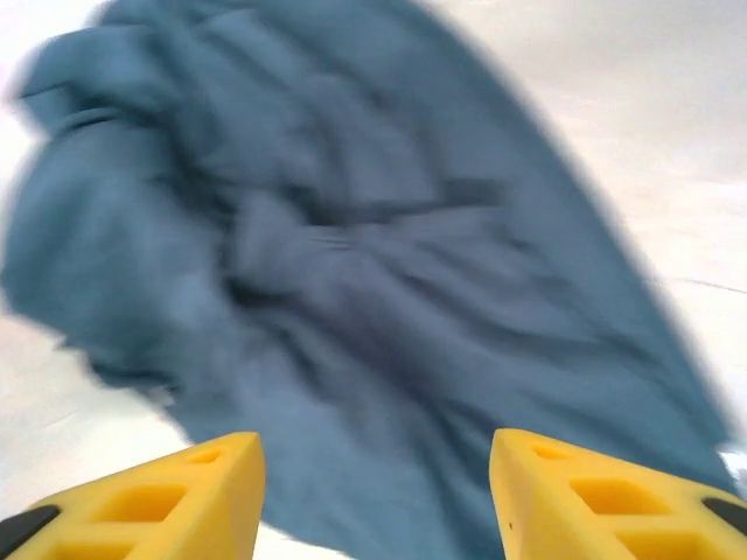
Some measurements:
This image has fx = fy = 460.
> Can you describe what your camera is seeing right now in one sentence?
A crumpled blue-grey piece of fabric, possibly a garment, lies on a pale surface, with my two yellow gripper fingers at the bottom of the view.
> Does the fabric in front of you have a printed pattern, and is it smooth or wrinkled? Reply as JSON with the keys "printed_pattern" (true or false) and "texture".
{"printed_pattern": false, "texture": "wrinkled"}
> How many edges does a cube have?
A cube has 12 edges.
> Along the approach axis only, how far from the fingertips to the wrinkled t-shirt at pixel (350, 268)? Answer in a sentence.
Only counting the approach direction, the wrinkled t-shirt at pixel (350, 268) is forward of the fingertip plane by 5.9 in.
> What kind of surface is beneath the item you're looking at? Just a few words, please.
A pale, whitish surface
